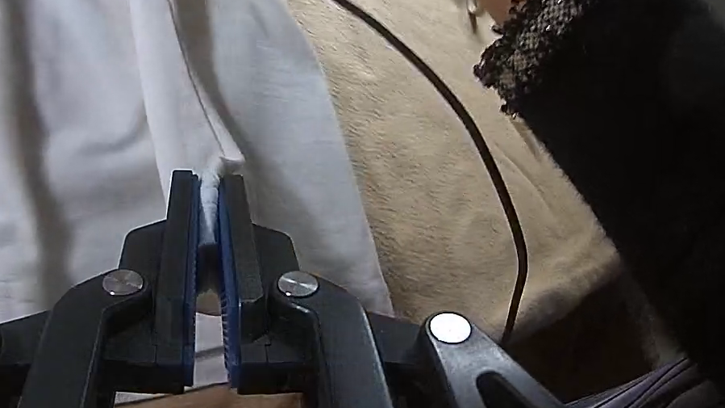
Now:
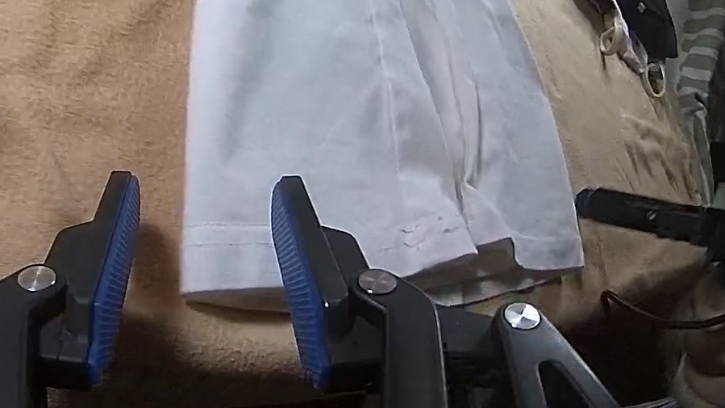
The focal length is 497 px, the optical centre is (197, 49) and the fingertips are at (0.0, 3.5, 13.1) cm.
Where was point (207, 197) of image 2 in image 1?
out of view
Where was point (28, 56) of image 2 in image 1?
out of view
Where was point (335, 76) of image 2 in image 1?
out of view
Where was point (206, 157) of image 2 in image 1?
out of view
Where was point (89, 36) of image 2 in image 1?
out of view
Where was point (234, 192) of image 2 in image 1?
out of view
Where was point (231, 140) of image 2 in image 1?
out of view
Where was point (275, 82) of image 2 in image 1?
out of view
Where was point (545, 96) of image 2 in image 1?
[326, 80]
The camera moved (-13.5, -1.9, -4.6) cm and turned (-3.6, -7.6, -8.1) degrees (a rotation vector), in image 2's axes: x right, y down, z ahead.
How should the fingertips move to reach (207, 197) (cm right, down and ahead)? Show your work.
Same point in image 1: out of view, so can't triangulate
Depth by eye ≈ 13.1 cm
Right of the camera = (x - centre x) · depth / focal length = (207 - 197) · 13.1 / 497 = 0.3 cm
Down from the camera = (y - centre y) · depth / focal length = (197 - 49) · 13.1 / 497 = 3.9 cm
Offset = (right, down, depth) - fingertips = (0.3, 3.9, 13.1) - (0.0, 3.5, 13.1) = (0.3, 0.4, 0.0) cm
Between the fingers? yes
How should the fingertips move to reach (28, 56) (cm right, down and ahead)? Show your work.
Same point in image 1: out of view, so can't triangulate
Depth by eye ≈ 14.3 cm
Right of the camera ≈ -5.1 cm
Down from the camera ≈ 0.2 cm
Offset = (right, down, depth) - fingertips = (-5.1, 0.2, 14.3) - (0.0, 3.5, 13.1) = (-5.1, -3.3, 1.2) cm
Between the fingers? no
